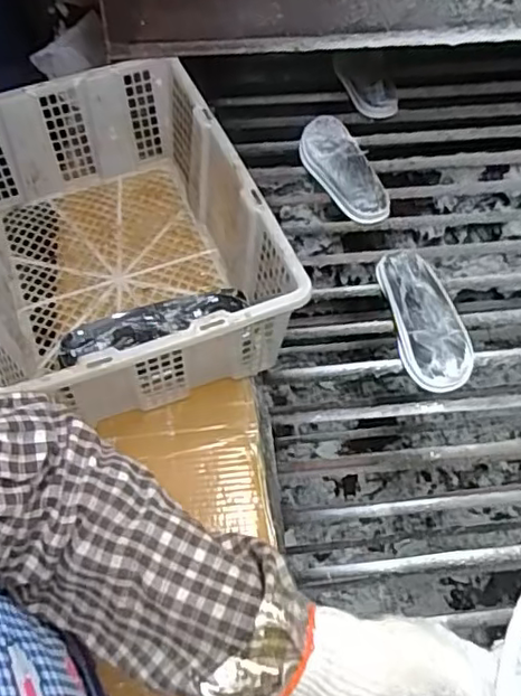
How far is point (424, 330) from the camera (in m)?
0.893
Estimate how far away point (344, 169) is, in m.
1.061
